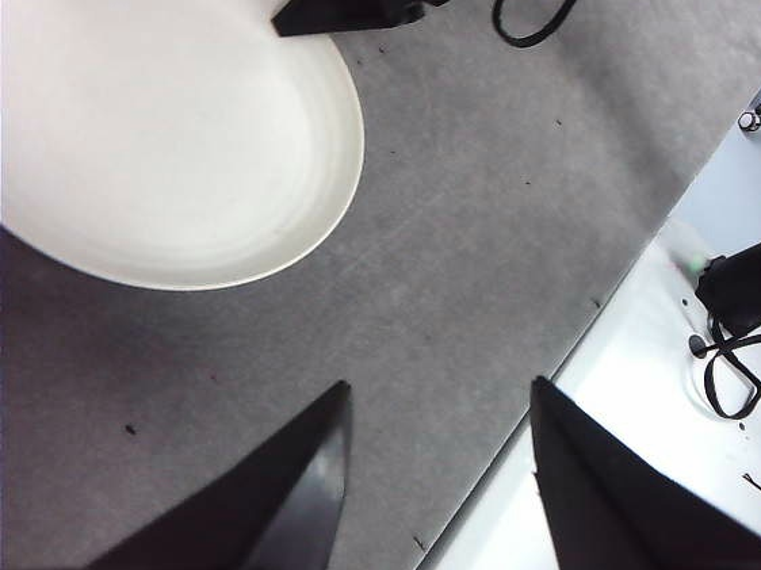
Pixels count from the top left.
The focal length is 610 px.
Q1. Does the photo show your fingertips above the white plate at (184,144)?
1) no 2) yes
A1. 1) no

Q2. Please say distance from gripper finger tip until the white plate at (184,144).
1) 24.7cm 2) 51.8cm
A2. 1) 24.7cm

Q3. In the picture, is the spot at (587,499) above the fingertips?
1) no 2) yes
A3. 1) no

